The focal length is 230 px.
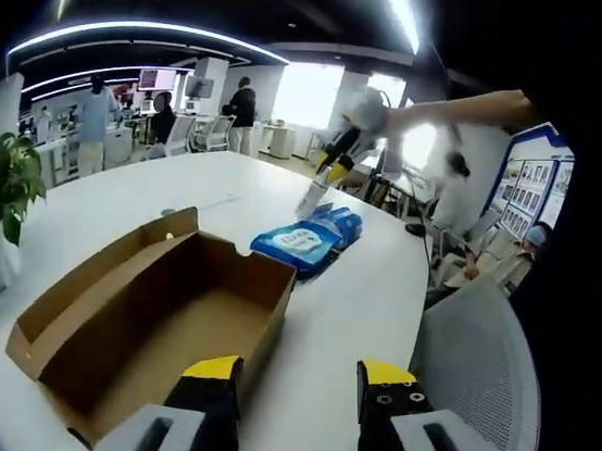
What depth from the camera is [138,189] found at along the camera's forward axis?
1.879 feet

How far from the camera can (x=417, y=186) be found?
1196 mm

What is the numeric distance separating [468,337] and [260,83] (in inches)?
220.51

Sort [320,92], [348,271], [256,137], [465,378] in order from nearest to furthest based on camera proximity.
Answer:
[465,378] → [348,271] → [256,137] → [320,92]

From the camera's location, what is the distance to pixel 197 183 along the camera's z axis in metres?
0.699

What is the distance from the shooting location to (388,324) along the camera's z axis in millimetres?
348

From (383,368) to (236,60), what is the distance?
241.61 inches

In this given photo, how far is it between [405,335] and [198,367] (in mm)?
360

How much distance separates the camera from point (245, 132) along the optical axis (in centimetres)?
291.4

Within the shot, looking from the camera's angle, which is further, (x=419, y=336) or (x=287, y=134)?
(x=287, y=134)

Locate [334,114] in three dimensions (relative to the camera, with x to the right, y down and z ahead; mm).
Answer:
(655, -2238, 4193)

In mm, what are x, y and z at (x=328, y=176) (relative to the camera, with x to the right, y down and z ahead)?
(53, -96, 438)

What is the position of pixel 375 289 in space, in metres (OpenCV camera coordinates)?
(0.149, 0.125, 0.427)

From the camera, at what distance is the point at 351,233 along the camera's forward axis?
0.563 meters

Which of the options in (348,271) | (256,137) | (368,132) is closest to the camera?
(368,132)

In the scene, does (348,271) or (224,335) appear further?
(348,271)

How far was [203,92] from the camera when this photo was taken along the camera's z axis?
2.783m

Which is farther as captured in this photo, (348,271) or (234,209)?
(234,209)

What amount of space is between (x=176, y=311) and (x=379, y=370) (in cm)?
28.0

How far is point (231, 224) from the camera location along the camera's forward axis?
515 millimetres

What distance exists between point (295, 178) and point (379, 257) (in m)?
0.548

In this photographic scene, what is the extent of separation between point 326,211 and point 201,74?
5323mm

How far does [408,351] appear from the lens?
299 mm
